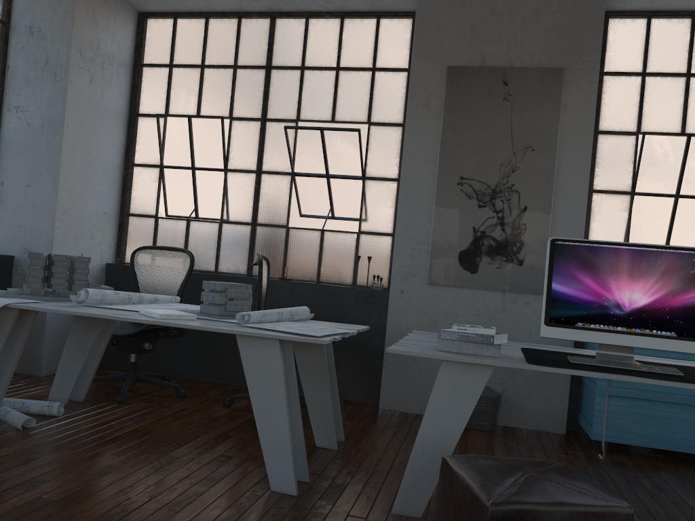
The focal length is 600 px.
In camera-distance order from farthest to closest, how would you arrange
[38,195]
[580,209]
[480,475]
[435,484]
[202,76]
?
[202,76], [38,195], [580,209], [435,484], [480,475]

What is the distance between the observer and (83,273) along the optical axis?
3.52 m

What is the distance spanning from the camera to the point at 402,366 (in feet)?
14.9

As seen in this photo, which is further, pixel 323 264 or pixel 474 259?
pixel 323 264

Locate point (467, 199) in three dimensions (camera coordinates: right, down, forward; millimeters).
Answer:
(892, -574, 4454)

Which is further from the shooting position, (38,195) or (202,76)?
(202,76)

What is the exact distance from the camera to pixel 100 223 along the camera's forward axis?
5.14 meters

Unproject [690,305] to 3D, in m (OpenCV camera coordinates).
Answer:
(1.52, 0.13, 2.66)

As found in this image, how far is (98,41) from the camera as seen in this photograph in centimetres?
490

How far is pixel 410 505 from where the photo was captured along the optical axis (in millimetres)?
2527

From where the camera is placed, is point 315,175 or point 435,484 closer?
point 435,484

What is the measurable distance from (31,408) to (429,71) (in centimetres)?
354

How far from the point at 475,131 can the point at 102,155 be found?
3086mm

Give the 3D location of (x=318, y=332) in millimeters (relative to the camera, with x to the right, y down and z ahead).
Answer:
(-134, 259, 2805)

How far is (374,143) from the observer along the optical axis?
496cm

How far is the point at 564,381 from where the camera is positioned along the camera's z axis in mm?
4305

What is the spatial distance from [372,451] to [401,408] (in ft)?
3.77

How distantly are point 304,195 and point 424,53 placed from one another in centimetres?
153

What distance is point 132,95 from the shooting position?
5.40 m

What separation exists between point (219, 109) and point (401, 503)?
3.87 metres

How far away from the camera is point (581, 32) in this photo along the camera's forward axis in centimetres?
433

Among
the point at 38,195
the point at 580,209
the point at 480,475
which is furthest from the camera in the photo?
the point at 38,195

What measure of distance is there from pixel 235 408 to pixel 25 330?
1.50 m
